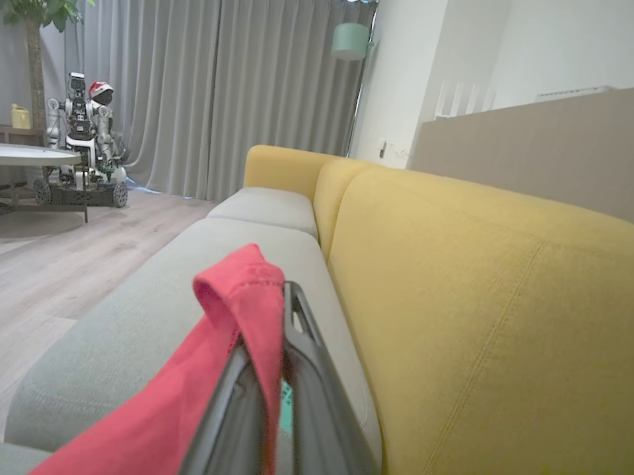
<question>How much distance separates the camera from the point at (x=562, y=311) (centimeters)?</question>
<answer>35.3 cm</answer>
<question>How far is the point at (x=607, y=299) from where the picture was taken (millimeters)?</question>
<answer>348 mm</answer>
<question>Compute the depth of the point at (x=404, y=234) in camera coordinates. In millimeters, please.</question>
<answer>626 mm</answer>
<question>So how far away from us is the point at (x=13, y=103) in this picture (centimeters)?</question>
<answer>212.9 cm</answer>
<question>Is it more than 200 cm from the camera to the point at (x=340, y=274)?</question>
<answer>no</answer>
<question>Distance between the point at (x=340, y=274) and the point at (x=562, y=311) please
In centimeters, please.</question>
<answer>69.4 cm</answer>
